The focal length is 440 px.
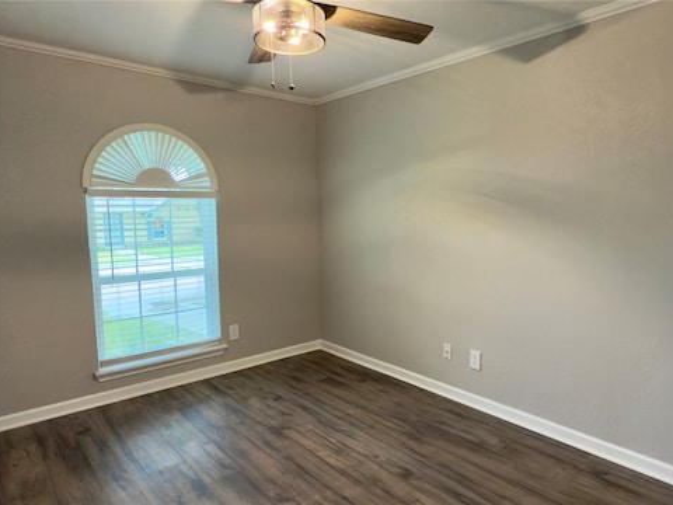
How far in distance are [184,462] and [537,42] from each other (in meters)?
3.10

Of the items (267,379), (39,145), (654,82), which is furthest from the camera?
(267,379)

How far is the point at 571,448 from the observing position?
2.44 meters

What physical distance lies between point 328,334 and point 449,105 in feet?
7.90

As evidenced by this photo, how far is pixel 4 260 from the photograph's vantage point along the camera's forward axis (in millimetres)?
2909

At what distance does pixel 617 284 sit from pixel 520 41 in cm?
151

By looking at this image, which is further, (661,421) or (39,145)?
(39,145)

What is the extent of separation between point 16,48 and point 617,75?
11.4ft

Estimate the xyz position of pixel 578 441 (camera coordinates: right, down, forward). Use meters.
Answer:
(1.40, 1.09, 2.45)

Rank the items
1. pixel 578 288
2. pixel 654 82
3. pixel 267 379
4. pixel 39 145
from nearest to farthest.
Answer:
pixel 654 82 → pixel 578 288 → pixel 39 145 → pixel 267 379

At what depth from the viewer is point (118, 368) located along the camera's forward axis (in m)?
3.35

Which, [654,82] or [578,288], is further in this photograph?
[578,288]

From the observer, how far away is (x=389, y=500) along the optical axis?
2.11 m

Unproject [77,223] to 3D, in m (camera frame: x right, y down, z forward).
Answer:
(-1.73, -0.19, 3.12)

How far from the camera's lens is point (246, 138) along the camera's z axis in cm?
383

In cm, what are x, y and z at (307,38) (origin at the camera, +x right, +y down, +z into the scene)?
(-12, -89, 187)

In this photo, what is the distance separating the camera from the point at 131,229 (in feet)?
11.0

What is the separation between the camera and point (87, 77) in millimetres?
3097

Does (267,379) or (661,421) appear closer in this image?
(661,421)

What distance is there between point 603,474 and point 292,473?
5.32 ft

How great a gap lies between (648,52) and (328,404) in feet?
9.25

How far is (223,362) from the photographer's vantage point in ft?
12.6

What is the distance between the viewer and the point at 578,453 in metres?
2.38
